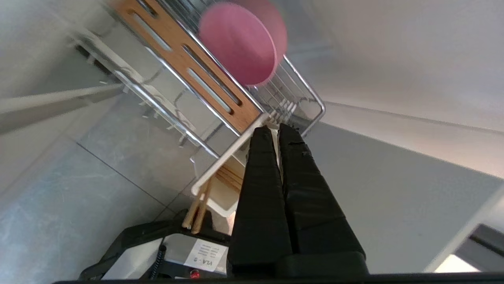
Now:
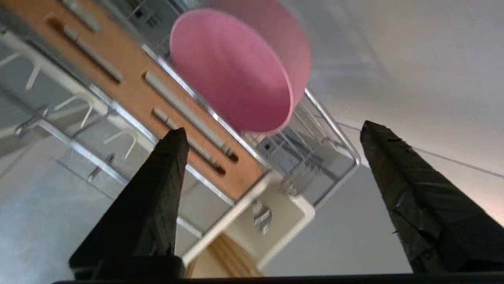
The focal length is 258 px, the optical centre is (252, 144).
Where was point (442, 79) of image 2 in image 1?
[374, 51]
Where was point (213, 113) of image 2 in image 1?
[227, 72]
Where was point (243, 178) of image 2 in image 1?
[246, 118]
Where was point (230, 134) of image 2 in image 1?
[238, 87]
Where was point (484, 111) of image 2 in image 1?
[399, 70]
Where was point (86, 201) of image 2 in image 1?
[101, 177]
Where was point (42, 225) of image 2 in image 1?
[61, 198]
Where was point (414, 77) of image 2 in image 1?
[359, 51]
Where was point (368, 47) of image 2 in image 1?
[330, 32]
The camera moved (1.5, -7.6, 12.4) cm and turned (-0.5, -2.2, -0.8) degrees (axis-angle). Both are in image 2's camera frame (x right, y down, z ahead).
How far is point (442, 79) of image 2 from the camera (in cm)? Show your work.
In image 1: (374, 51)
Lens distortion: small
With the camera's turn undone = (374, 51) rotated by (0.5, 2.2, 0.8) degrees = (388, 48)
Parallax in x = 388 - 442 = -54 px
Pixels from centre = 388 - 252 = 136 px
Depth = (focal length * move right - pixels from centre * move ahead) / parallax = (258 * 1.5 - 136 * 12.4) / (-54) = (387 - 1686.4) / (-54) = -1299.4 / (-54) = 24.1 cm
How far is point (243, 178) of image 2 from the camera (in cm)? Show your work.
In image 1: (246, 118)
Lens distortion: small
With the camera's turn undone = (246, 118) rotated by (0.5, 2.2, 0.8) degrees = (256, 116)
Parallax in y = 116 - 178 = -62 px
Pixels from centre = 116 - 144 = -28 px
Depth = (focal length * move down - pixels from centre * move ahead) / parallax = (258 * (-7.6) - (-28) * 12.4) / (-62) = (-1960.8 - (-347.2)) / (-62) = -1613.6 / (-62) = 26.0 cm
